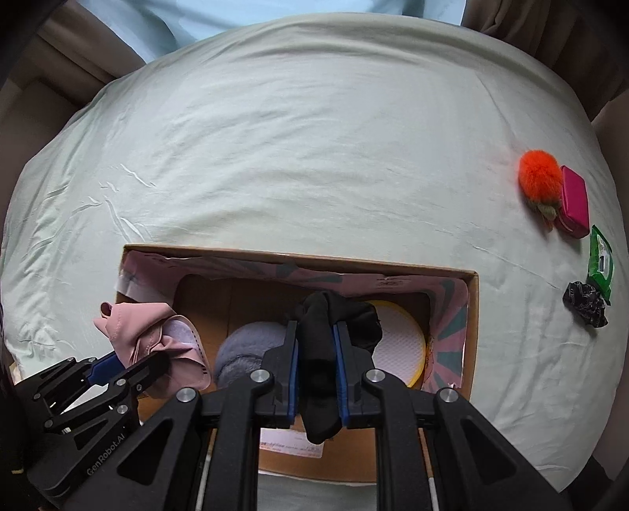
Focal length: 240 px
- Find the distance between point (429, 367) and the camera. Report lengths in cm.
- 19 cm
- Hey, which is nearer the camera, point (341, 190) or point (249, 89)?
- point (341, 190)
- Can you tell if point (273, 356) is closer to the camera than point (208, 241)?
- yes
